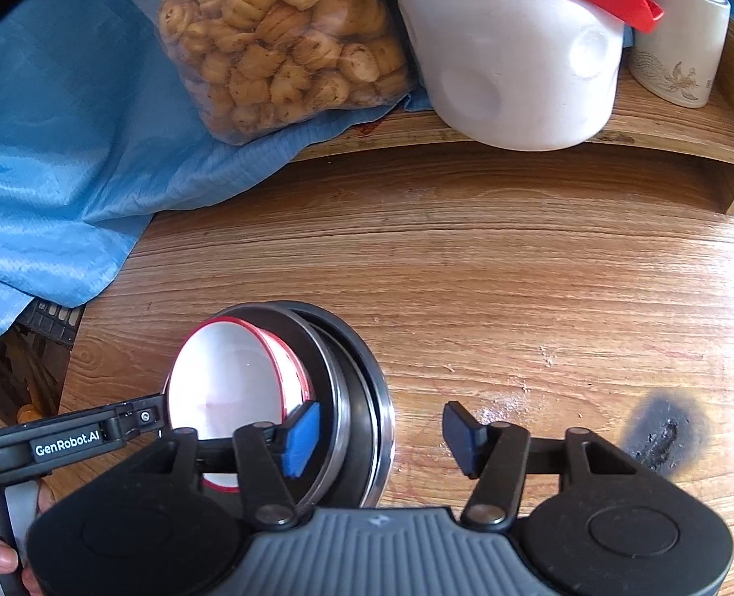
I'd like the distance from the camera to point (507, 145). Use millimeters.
166 mm.
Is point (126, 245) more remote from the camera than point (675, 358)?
Yes.
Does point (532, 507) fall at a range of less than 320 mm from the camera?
Yes.
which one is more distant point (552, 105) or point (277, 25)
Point (277, 25).
